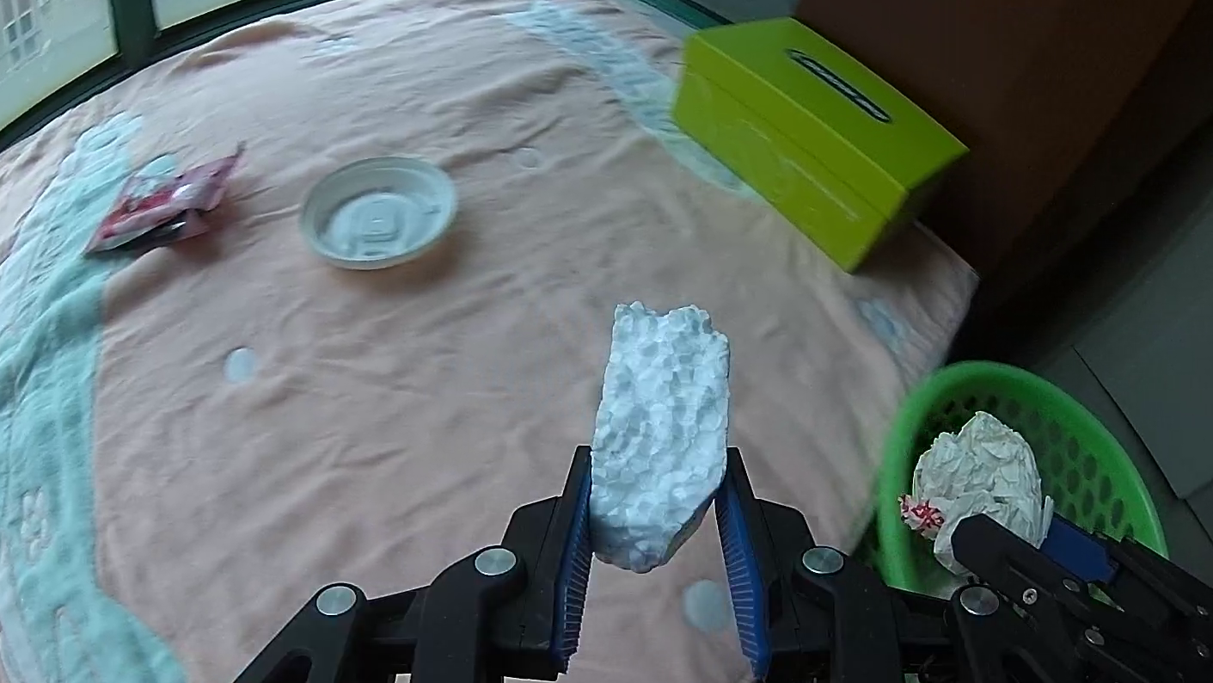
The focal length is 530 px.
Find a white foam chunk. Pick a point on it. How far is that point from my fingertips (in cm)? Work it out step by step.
Where the fingertips would meet: pixel (650, 469), depth ≈ 13.1 cm
White foam chunk: pixel (664, 396), depth ≈ 11.3 cm
Ahead = object depth - fingertip depth = 11.3 - 13.1 = -1.8 cm
Right of the fingertips ≈ 0.3 cm
Down from the fingertips ≈ -2.1 cm
Distance = √(ahead² + right² + down²) = √((-1.8)² + 0.3² + (-2.1)²) = 2.8 cm
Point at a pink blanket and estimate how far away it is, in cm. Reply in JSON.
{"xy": [378, 430], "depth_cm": 21.4}
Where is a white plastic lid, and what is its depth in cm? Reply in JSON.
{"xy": [374, 212], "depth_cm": 28.4}
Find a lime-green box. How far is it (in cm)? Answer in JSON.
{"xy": [804, 124], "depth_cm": 33.6}
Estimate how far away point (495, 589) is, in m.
0.070
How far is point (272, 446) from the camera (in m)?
0.191
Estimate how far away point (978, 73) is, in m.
0.350
